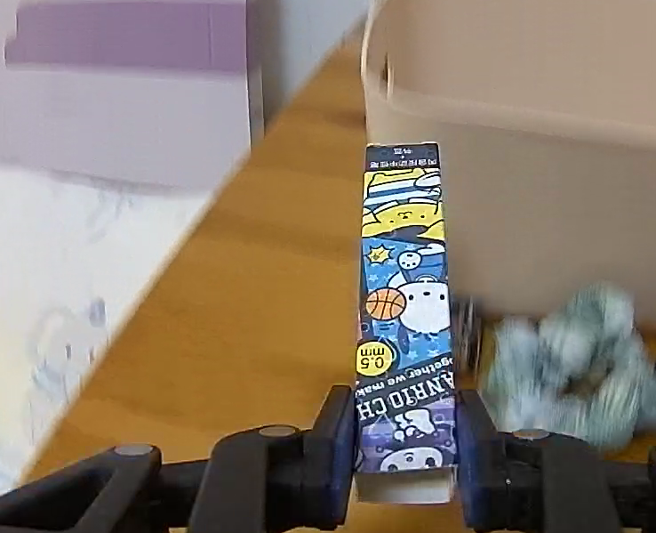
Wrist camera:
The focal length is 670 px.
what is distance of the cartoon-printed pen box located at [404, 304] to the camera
14.9 cm

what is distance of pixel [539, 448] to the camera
9.8 cm

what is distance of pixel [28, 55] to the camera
80.3 cm

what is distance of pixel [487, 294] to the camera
29.7 cm

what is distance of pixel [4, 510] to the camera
8.1 cm

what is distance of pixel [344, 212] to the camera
39.5 cm

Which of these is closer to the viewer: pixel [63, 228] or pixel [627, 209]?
pixel [627, 209]

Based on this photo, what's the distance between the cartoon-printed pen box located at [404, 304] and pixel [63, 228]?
75.8 cm

